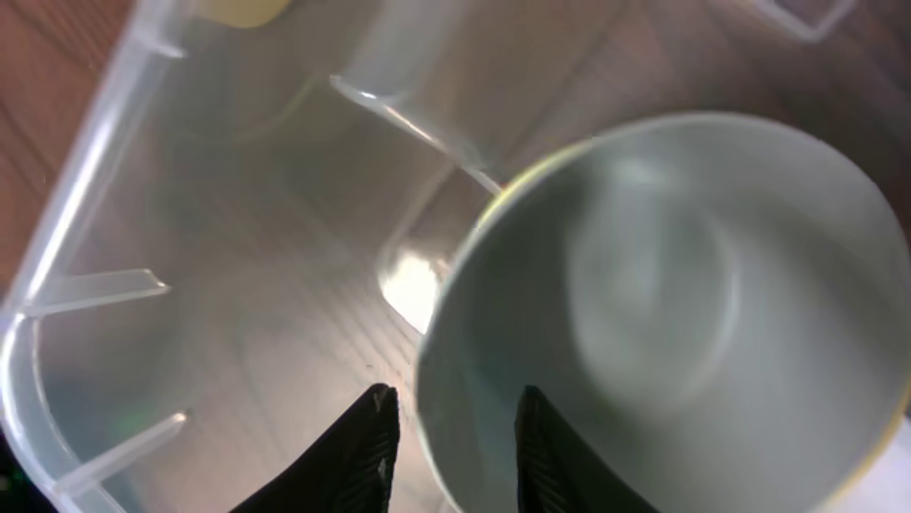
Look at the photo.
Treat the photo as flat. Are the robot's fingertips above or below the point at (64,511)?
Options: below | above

above

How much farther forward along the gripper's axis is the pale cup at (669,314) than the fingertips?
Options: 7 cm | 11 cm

7 cm

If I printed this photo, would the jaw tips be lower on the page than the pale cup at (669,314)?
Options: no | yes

yes

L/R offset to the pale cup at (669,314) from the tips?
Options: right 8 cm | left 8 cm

right 8 cm

